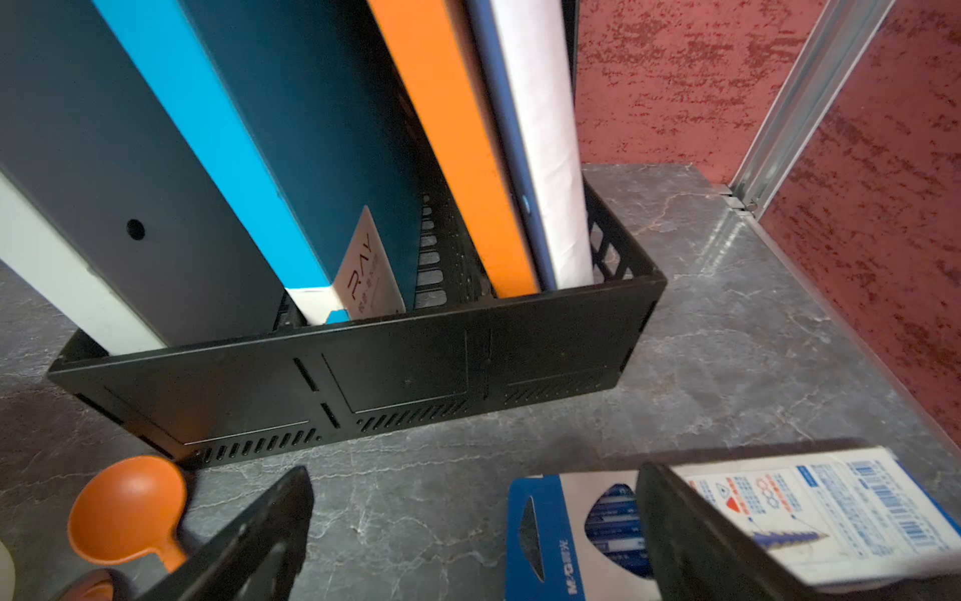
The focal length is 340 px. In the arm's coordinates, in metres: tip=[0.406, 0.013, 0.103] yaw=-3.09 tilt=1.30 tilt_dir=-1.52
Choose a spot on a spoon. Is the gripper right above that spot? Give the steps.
Spoon: pixel (128, 506)
Spot straight below the gripper: (481, 571)
Gap right in the picture ~ -0.177 m
Gap up in the picture ~ 0.022 m
Picture right, in the arm's axes = (cos(yaw), sin(yaw)) = (cos(-3.09), sin(-3.09)) = (-0.999, -0.052)
Picture up, in the arm's axes = (-sin(yaw), cos(yaw)) = (0.052, -0.999)
Move = gap right * picture right + gap up * picture up = -0.177 * (-0.999, -0.052) + 0.022 * (0.052, -0.999) = (0.178, -0.013) m
Target = tip + move = (0.406, 0.013) + (0.178, -0.013) = (0.584, 0.000) m
Distance to move = sqrt(0.178**2 + (-0.013)**2) = 0.178 m
Lined up (within 0.02 m)? 0.178 >= 0.02, so no
